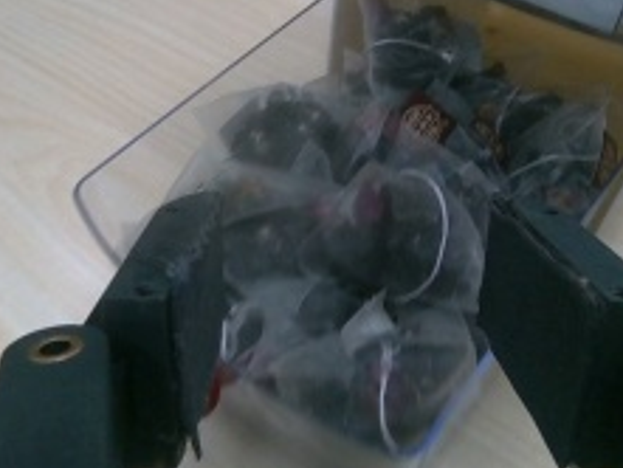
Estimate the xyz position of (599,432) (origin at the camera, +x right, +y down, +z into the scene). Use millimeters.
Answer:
(35, 24, 76)

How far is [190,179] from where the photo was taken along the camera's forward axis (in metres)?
0.188

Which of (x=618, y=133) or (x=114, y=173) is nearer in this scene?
(x=114, y=173)

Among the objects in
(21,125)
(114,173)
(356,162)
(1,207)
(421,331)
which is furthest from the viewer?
(21,125)

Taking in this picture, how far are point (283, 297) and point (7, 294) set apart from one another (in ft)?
0.380

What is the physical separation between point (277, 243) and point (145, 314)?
0.113 metres

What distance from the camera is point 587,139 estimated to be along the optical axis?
207mm

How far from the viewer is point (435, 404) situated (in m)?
0.149

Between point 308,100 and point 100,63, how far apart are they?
0.546 ft

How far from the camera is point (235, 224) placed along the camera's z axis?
18.0cm

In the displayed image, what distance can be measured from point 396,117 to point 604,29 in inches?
2.63

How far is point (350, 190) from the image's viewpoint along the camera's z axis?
0.201m

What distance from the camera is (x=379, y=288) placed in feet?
0.579

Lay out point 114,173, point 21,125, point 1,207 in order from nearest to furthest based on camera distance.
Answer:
point 114,173, point 1,207, point 21,125

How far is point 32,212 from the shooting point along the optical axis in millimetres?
250

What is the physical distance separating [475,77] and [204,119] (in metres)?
0.102

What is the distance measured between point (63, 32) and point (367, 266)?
25.8 centimetres

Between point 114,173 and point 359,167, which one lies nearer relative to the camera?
point 114,173

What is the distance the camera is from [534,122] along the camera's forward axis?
21.3cm

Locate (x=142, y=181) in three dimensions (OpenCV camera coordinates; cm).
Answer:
(-5.2, -1.6, 18.8)

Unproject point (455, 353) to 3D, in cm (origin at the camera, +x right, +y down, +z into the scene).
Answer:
(3.5, 2.9, 15.5)

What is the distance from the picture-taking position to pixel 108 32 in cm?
34.6

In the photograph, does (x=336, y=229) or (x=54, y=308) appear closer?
(x=336, y=229)
